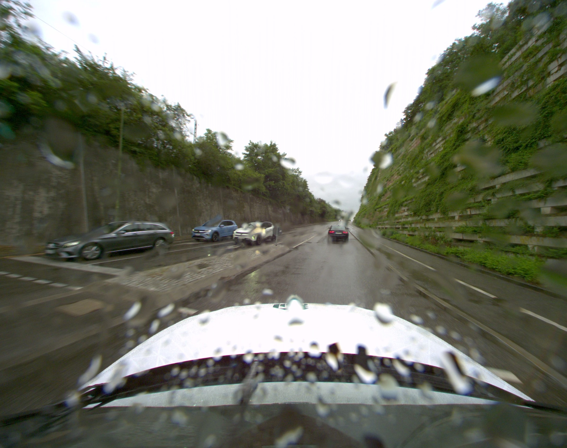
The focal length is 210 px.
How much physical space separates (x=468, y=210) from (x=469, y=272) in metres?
5.32

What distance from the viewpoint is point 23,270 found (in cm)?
971

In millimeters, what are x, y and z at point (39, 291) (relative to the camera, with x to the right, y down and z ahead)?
(-5165, 1402, 4415)

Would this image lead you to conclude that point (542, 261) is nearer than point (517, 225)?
Yes

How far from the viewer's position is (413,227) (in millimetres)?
16319

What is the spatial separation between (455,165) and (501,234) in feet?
25.9

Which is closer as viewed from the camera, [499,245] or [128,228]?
[499,245]

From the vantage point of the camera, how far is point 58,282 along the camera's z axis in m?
5.11

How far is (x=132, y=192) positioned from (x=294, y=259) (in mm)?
11837

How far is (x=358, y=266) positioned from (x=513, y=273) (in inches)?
165

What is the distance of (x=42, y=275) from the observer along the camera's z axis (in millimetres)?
5738

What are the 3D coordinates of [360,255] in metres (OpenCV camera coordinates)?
(3.61, 1.57, 10.44)

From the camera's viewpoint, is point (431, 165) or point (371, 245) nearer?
point (371, 245)

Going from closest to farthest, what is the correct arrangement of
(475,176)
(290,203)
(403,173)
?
(475,176) → (403,173) → (290,203)

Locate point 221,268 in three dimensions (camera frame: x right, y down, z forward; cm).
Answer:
(-195, 133, 623)

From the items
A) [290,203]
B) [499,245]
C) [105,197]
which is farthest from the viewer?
[290,203]

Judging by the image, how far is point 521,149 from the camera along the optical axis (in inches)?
321

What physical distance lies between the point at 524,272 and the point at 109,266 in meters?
12.4

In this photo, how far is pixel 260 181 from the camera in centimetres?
2994

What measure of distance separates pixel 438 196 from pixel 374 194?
3151 centimetres

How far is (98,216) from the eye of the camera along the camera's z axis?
11.6 m

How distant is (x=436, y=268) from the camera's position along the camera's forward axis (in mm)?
7089

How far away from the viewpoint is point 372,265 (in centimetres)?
800
